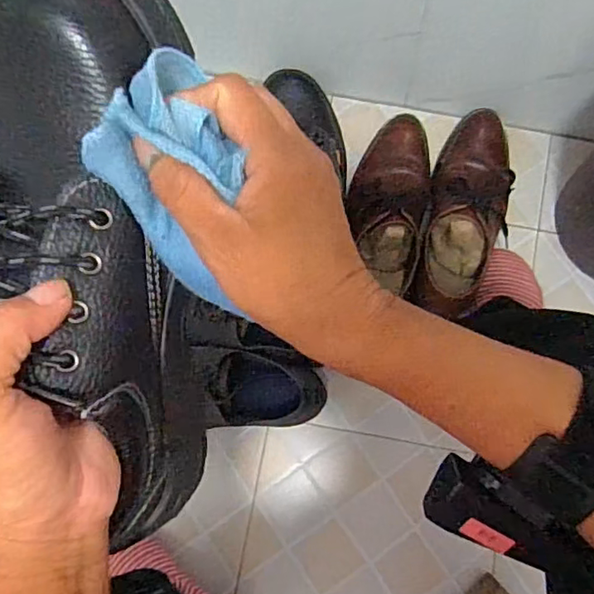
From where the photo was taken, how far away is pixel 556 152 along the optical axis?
2.601ft

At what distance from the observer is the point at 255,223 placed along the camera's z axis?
229 mm

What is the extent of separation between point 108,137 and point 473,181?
545 millimetres

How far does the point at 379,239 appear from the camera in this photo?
0.684 meters

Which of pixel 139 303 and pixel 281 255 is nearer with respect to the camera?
pixel 281 255

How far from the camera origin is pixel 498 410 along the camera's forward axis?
22.9 cm

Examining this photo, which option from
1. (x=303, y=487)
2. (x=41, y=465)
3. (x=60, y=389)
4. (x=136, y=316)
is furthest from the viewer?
(x=303, y=487)

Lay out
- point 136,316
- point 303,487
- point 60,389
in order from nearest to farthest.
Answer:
point 60,389, point 136,316, point 303,487

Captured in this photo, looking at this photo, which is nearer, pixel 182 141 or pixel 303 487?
pixel 182 141

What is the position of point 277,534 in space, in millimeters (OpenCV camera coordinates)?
(-23, 305, 735)

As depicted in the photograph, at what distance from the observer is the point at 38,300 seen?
0.227 meters

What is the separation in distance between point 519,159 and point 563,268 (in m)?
0.174

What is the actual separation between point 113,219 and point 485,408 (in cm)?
17.4

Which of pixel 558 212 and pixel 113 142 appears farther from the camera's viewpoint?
pixel 558 212

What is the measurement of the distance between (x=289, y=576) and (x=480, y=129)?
63.6 centimetres

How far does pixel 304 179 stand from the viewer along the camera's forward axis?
231mm

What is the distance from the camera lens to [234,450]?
76.6 cm

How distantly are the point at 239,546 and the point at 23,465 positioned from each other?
0.584 meters

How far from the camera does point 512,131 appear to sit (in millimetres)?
827

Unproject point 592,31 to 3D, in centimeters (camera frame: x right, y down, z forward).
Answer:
(34.6, -31.0, 65.7)

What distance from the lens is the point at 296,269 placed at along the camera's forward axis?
0.758 ft

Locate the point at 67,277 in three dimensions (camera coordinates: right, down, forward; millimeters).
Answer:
(-93, -8, 243)

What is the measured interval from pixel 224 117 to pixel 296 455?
1.900 ft
